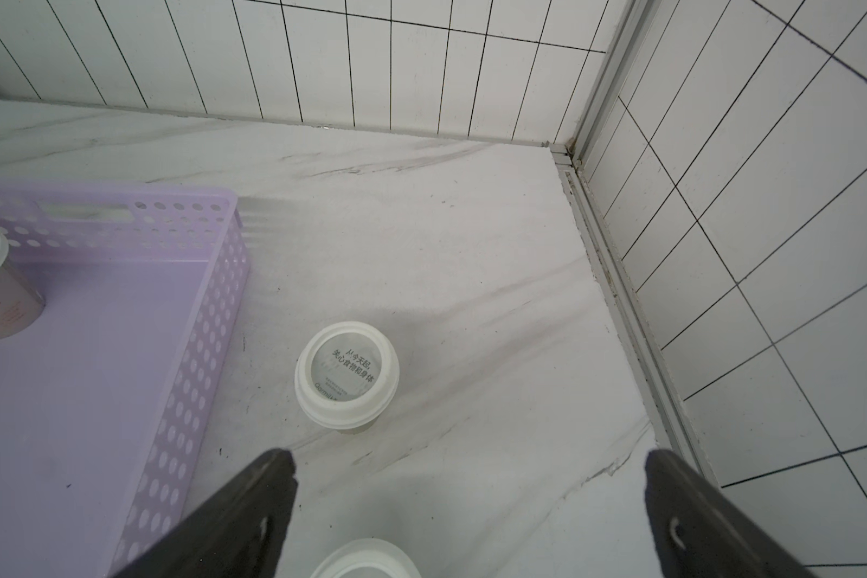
Were the basket at (88, 395) exchanged with an item placed at the very middle of the picture, in which direction, left or right, would the item be carried? left
If this photo were printed and then turned round through a full circle, which side would the basket at (88, 395) be on, right or left? left
